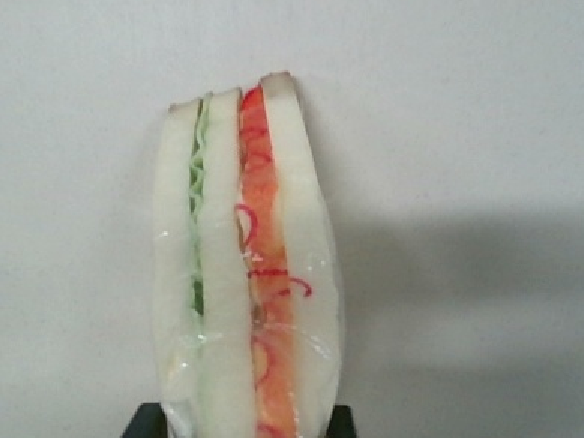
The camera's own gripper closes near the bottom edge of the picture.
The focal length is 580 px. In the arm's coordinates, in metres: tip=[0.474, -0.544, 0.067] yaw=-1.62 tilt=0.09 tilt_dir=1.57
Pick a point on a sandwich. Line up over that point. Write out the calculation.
Sandwich: at (245, 314)
Where the gripper would land: (247, 432)
Gap right in the image ≈ 0.002 m
Gap up in the image ≈ 0.039 m
Image right, in the arm's axes = (cos(yaw), sin(yaw)) = (cos(-1.62), sin(-1.62)) = (-0.049, -0.999)
Image up, in the arm's axes = (-sin(yaw), cos(yaw)) = (0.999, -0.049)
Move = gap right × image right + gap up × image up = 0.002 × (-0.049, -0.999) + 0.039 × (0.999, -0.049) = (0.039, -0.004) m
Target = tip + move = (0.474, -0.544) + (0.039, -0.004) = (0.513, -0.548) m
Distance to move = √(0.039² + (-0.004)²) = 0.039 m
Lined up before moving (within 0.02 m)? 0.039 ≥ 0.02, so no
